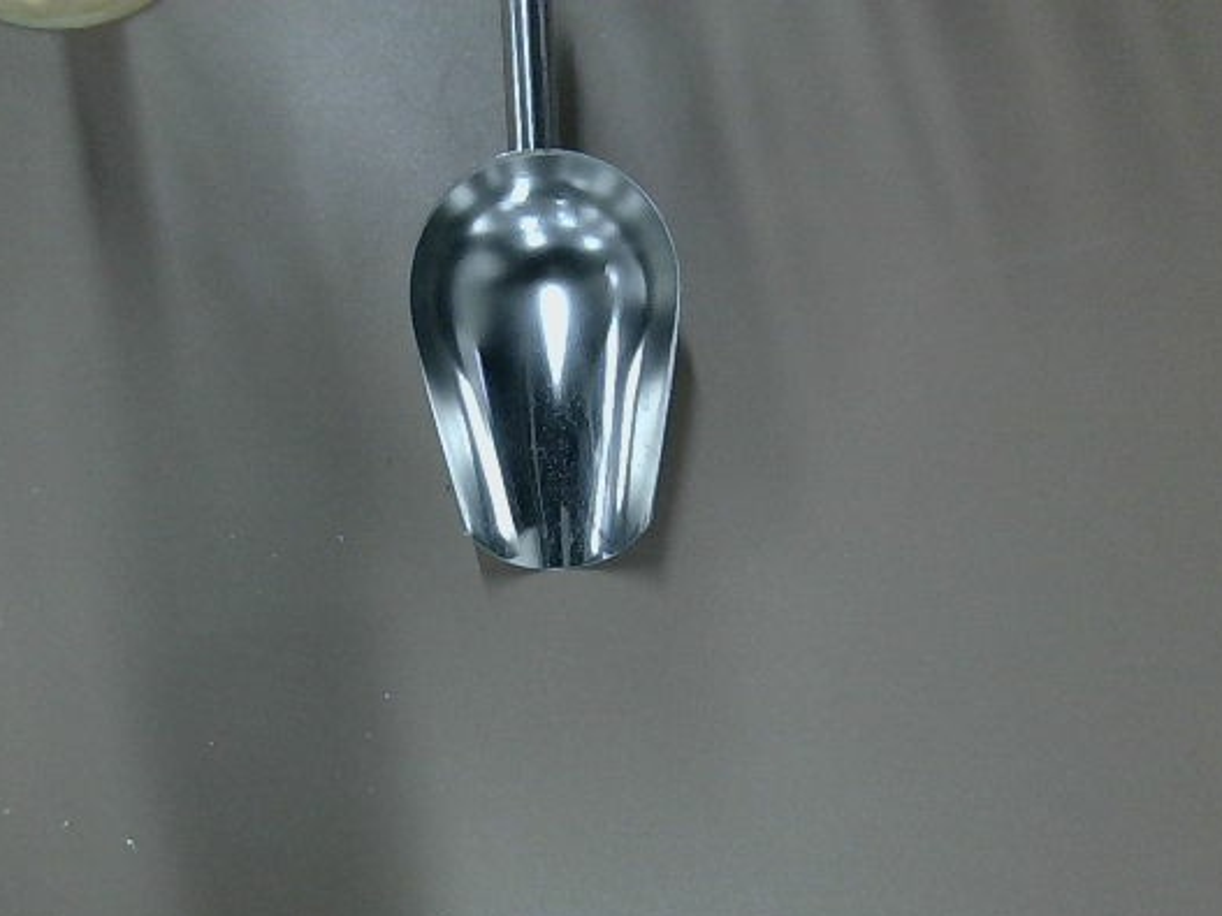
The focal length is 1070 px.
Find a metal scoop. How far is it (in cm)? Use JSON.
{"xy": [543, 265], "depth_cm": 37.9}
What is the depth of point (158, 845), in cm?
41.1
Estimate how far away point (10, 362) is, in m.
0.43
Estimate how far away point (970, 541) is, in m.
0.40
